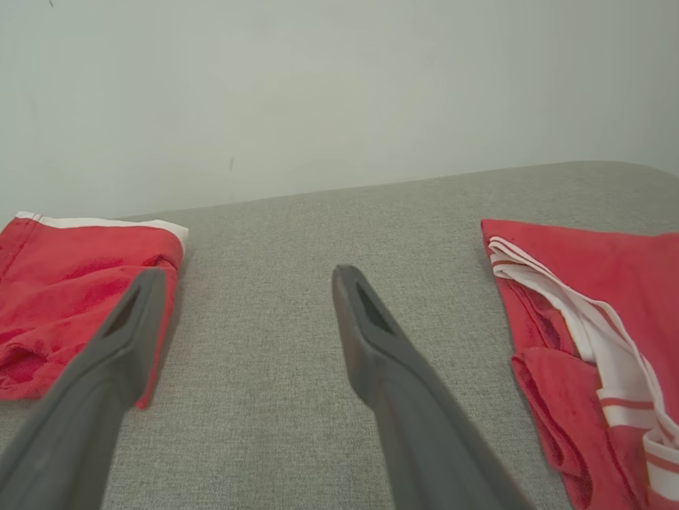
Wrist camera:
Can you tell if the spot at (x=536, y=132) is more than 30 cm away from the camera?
Yes.
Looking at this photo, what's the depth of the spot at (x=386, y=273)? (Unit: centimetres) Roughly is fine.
About 32 cm.
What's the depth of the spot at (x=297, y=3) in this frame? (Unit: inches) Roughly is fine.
About 20 in.
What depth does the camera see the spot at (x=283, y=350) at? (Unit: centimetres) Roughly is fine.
About 26 cm.
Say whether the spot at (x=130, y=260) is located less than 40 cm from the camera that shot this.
Yes.
